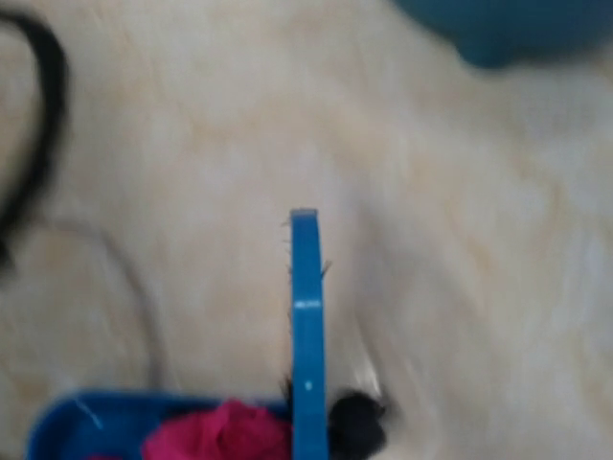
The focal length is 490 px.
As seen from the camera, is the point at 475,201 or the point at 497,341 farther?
the point at 475,201

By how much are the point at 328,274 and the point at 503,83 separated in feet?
0.52

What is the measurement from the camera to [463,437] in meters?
0.18

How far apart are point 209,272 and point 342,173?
83 mm

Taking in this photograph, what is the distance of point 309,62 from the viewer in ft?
0.94

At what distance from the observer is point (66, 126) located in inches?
10.92

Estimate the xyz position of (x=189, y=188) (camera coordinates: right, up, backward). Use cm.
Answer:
(-5.9, 2.2, -25.0)

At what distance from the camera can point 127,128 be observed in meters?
0.27

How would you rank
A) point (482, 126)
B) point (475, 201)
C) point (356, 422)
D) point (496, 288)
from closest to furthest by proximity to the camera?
point (356, 422), point (496, 288), point (475, 201), point (482, 126)

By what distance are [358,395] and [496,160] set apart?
0.14 metres

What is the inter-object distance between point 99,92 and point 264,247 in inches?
6.15

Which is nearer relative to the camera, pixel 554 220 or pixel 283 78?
pixel 554 220

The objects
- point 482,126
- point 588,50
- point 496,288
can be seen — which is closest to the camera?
point 496,288

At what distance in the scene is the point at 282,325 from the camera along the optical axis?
21.3cm

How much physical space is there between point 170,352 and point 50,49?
0.796 ft

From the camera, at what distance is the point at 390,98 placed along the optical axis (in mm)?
270

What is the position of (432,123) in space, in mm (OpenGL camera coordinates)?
(72, 59, -260)

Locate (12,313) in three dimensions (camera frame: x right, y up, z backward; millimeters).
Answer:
(-146, -42, -223)

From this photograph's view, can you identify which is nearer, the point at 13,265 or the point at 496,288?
the point at 496,288

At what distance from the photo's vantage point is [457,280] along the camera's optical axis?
21.7 cm

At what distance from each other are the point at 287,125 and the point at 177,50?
0.328 ft

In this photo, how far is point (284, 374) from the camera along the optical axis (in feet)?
0.67

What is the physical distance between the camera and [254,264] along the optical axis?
227mm
